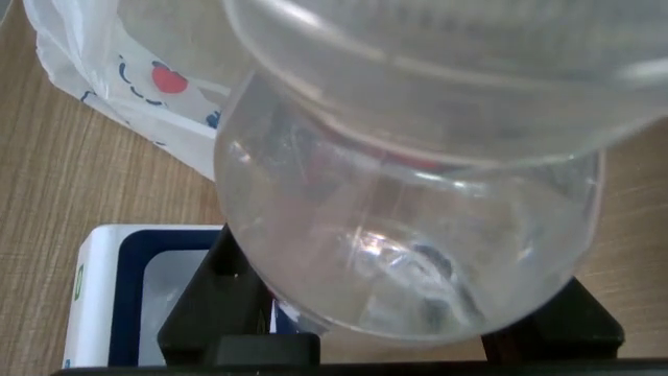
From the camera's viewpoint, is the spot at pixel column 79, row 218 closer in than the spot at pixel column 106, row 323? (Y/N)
N
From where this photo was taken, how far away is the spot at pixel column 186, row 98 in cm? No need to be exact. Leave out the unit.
28
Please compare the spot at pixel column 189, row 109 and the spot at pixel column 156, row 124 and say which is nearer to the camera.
spot at pixel column 156, row 124
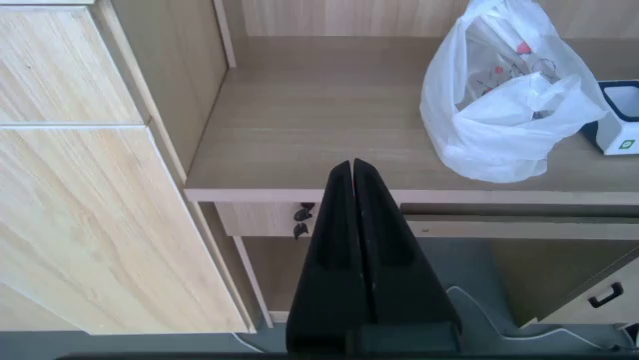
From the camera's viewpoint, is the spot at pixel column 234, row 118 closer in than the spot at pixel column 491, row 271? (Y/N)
Y
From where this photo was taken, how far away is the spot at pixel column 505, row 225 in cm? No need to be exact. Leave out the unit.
55
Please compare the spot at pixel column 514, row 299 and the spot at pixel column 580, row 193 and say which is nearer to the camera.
spot at pixel column 580, row 193
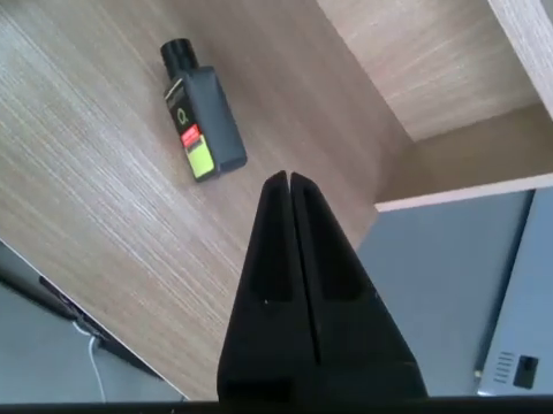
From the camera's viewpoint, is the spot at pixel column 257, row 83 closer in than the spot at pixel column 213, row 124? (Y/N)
N
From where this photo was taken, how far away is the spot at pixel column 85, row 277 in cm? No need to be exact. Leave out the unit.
32
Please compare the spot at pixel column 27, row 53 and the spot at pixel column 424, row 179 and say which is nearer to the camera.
spot at pixel column 27, row 53
